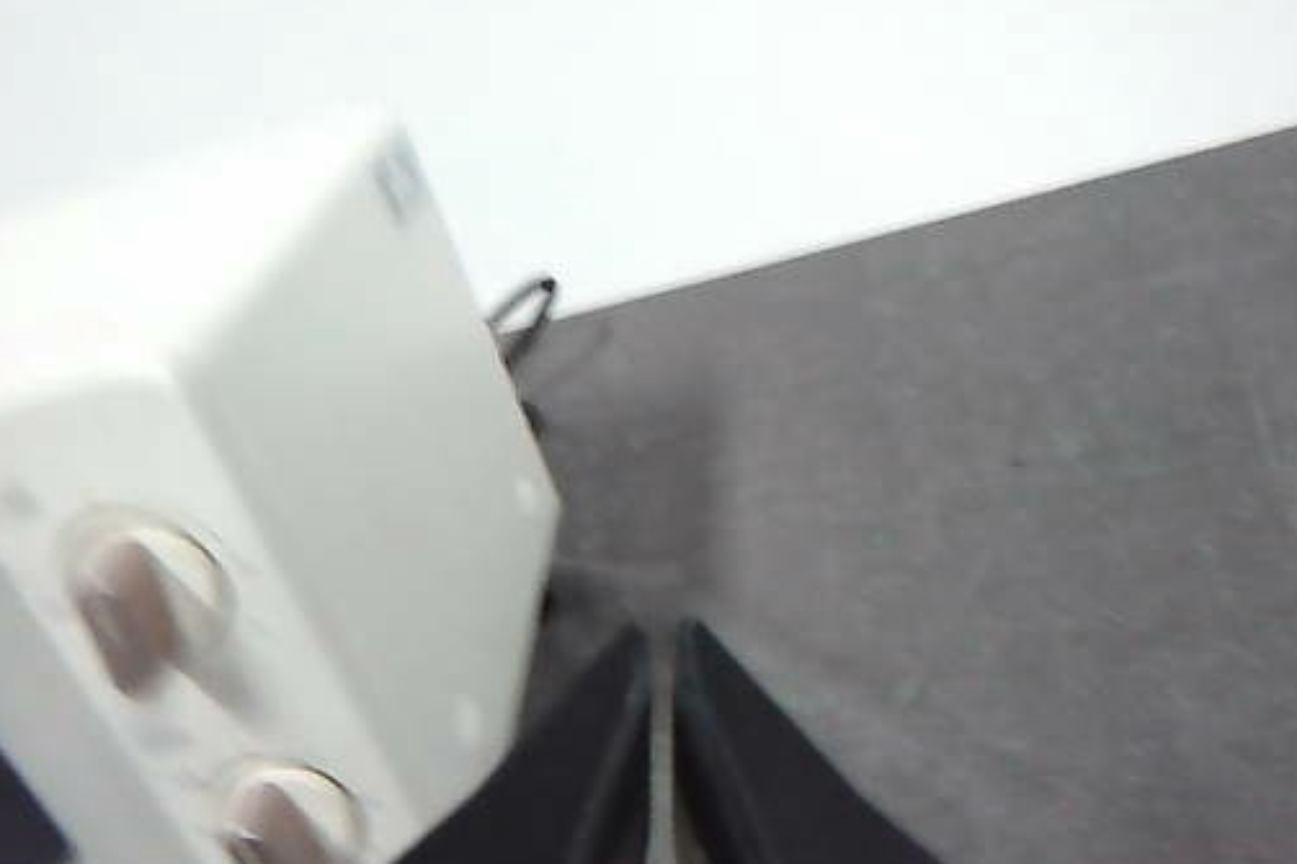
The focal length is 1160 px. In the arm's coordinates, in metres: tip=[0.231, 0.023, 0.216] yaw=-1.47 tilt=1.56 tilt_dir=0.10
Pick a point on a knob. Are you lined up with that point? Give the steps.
Knob: at (292, 836)
Where the gripper would land if it went straight down: below the image
Offset right in the image ≈ -0.132 m
Offset up in the image ≈ 0.124 m
Image right, in the arm's axes = (cos(yaw), sin(yaw)) = (cos(-1.47), sin(-1.47)) = (0.101, -0.995)
Image up, in the arm's axes = (-sin(yaw), cos(yaw)) = (0.995, 0.101)
Move = offset right × image right + offset up × image up = -0.132 × (0.101, -0.995) + 0.124 × (0.995, 0.101) = (0.110, 0.144) m
New position = tip + move = (0.231, 0.023) + (0.110, 0.144) = (0.341, 0.167) m
Length of the move = √(0.110² + 0.144²) = 0.181 m
Lined up (within 0.02 m)? 0.181 ≥ 0.02, so no
